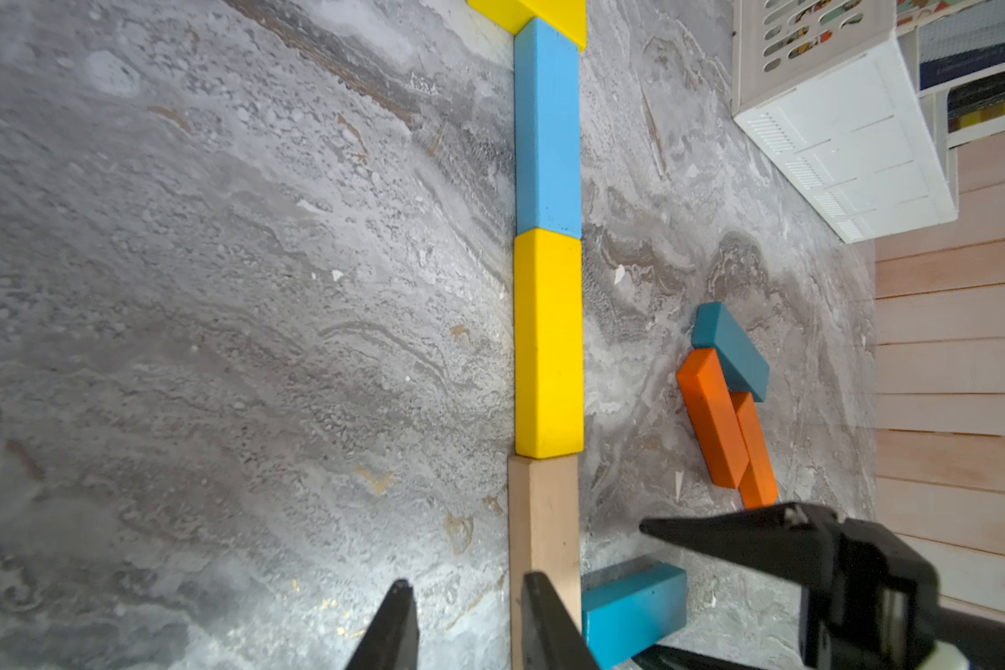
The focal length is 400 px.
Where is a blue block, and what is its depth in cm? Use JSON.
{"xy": [549, 184], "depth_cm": 16.9}
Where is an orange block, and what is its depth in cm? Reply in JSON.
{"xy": [703, 387], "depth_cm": 24.4}
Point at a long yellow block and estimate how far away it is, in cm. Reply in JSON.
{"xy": [549, 253], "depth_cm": 16.8}
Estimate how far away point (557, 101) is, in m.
0.173
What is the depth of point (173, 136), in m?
0.108
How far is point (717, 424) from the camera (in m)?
0.251
